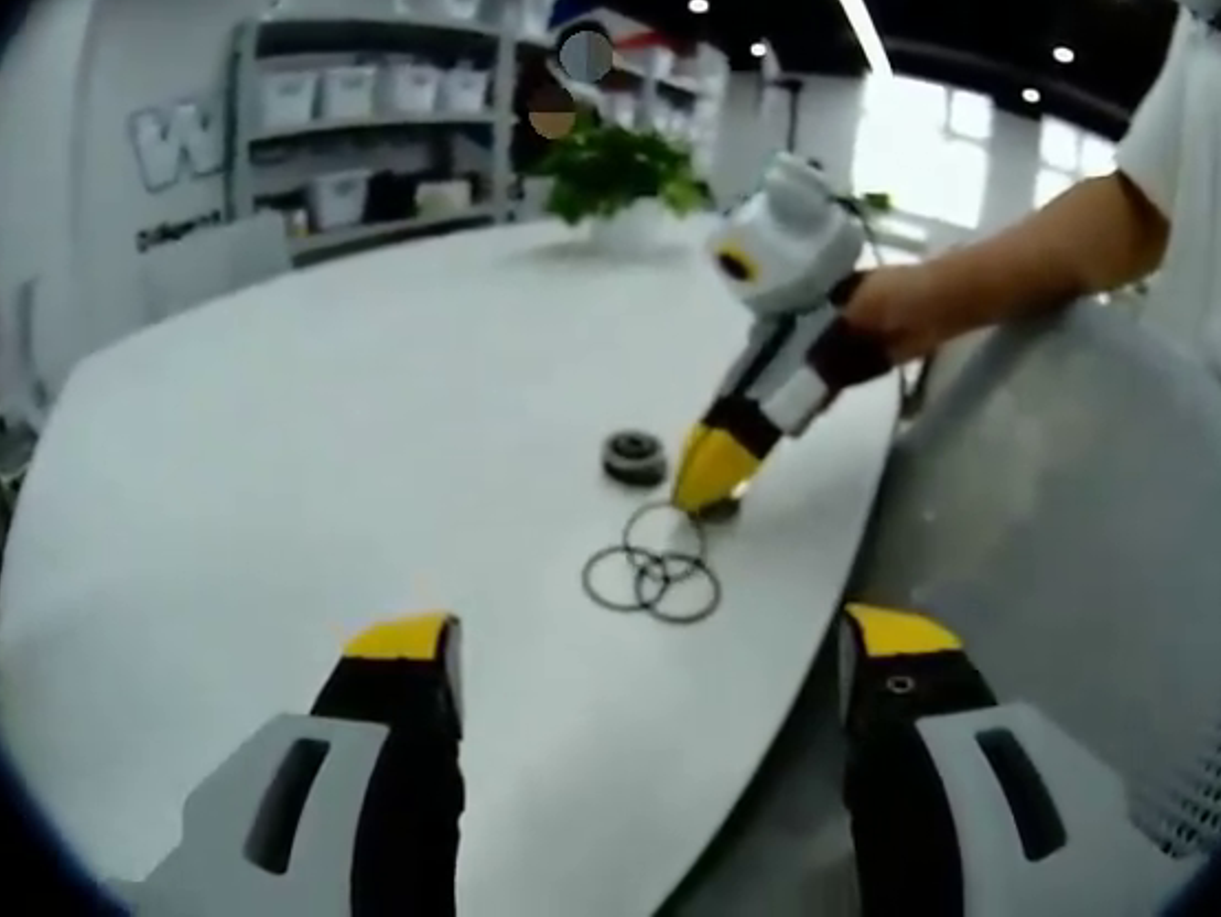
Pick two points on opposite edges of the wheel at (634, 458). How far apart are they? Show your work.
Physical span: about 3.8 cm
Edge pixels: (634, 430), (634, 486)
Span in the image = 486 - 430 = 56 px
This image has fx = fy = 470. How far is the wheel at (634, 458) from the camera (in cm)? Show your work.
Depth = focal length * physical span / span in the image = 470 * 3.8 / 56 = 31.9 cm
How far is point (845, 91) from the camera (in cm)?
396.2
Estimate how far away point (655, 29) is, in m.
3.345
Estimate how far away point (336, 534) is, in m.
0.233
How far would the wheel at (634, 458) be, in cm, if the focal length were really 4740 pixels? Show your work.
Depth = focal length * physical span / span in the image = 4740 * 3.8 / 56 = 321.6 cm
